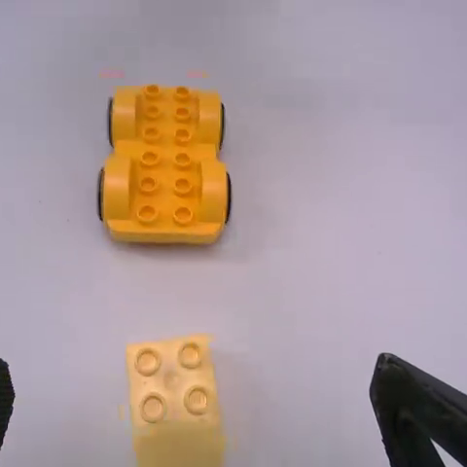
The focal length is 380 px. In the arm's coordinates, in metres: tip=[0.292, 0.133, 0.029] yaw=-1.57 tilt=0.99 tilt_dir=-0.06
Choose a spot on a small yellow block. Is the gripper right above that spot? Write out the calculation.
Small yellow block: at (175, 390)
Spot straight below the gripper: (179, 403)
Gap right in the picture ≈ -0.002 m
Gap up in the picture ≈ 0.004 m
Picture right, in the arm's axes = (cos(yaw), sin(yaw)) = (cos(-1.57), sin(-1.57)) = (0.001, -1.000)
Picture up, in the arm's axes = (-sin(yaw), cos(yaw)) = (1.000, 0.001)
Move = gap right · picture right + gap up · picture up = -0.002 · (0.001, -1.000) + 0.004 · (1.000, 0.001) = (0.004, 0.002) m
New position = tip + move = (0.292, 0.133) + (0.004, 0.002) = (0.296, 0.135) m
Length of the move = √(0.004² + 0.002²) = 0.004 m
Lined up (within 0.02 m)? 0.004 < 0.02, so yes
